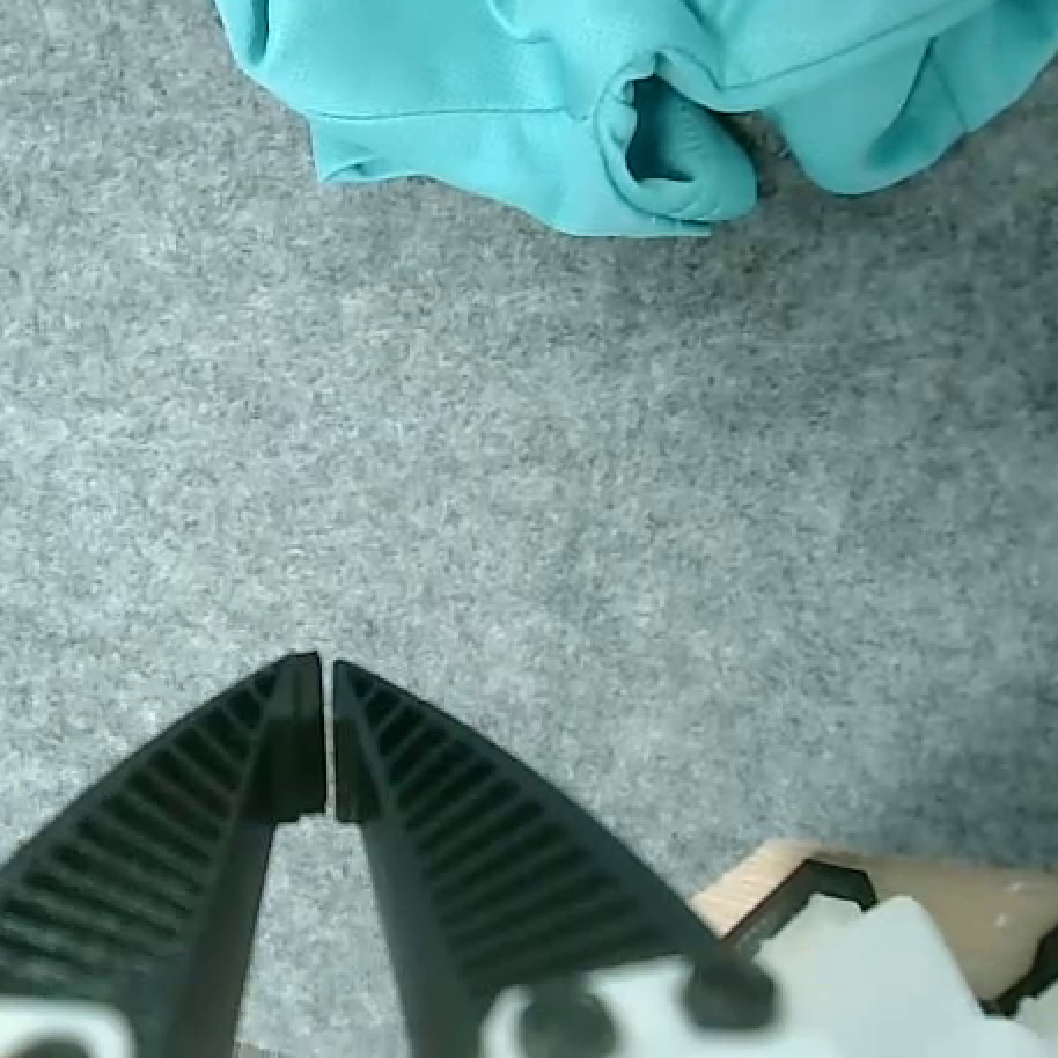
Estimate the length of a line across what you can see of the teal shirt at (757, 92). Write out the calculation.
Real span ≈ 14.1 cm
Edges: (269, 92), (1026, 92)
Span in pixels = 1026 − 269 = 757 px
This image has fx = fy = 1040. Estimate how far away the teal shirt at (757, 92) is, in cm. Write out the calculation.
Depth = focal length × real span / span in pixels = 1040 × 14.1 / 757 = 19.4 cm
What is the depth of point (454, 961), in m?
0.081
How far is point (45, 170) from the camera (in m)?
0.250
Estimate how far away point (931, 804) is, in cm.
22.7
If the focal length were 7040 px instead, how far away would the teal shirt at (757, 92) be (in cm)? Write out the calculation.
Depth = focal length × real span / span in pixels = 7040 × 14.1 / 757 = 131.1 cm
